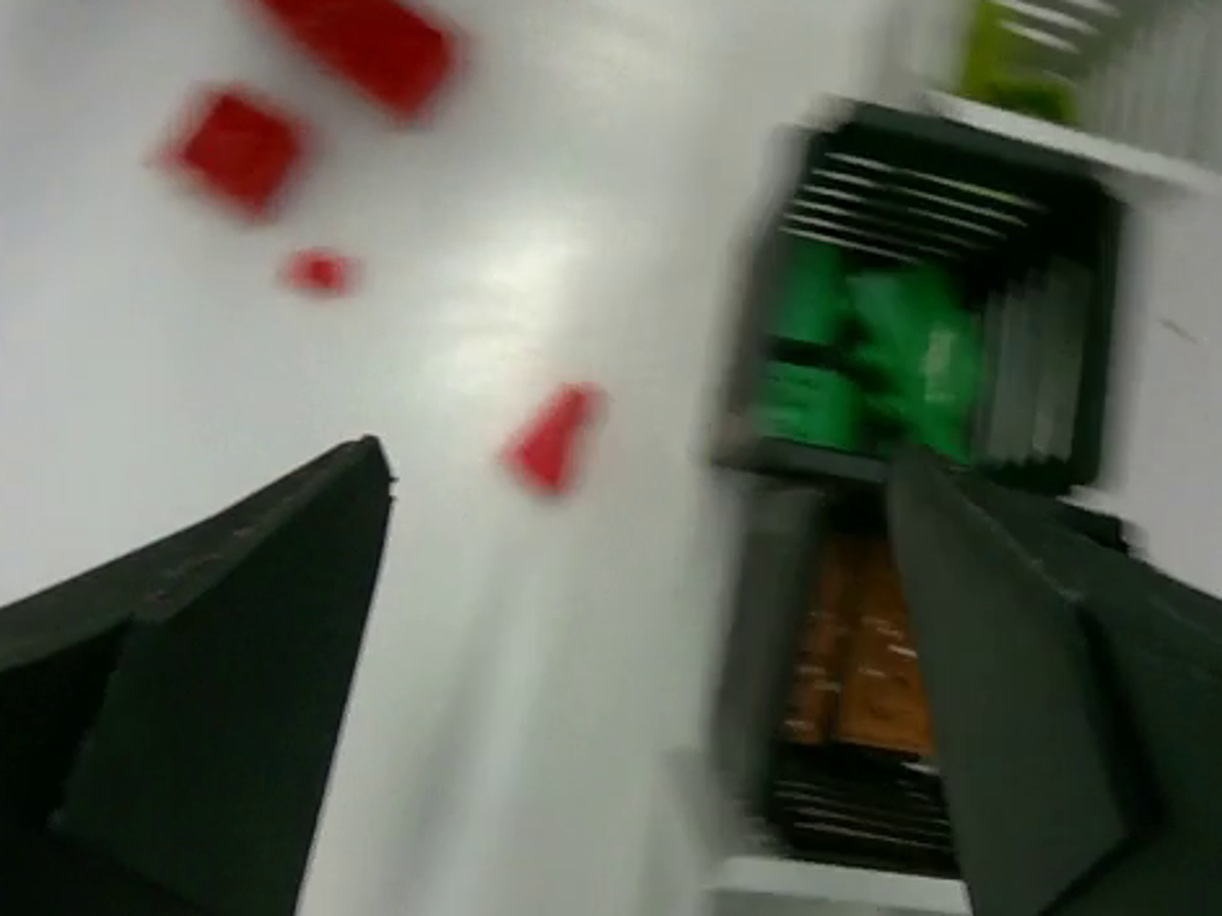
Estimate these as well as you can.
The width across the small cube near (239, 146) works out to thirty-three millimetres.
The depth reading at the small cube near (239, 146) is three hundred nine millimetres.
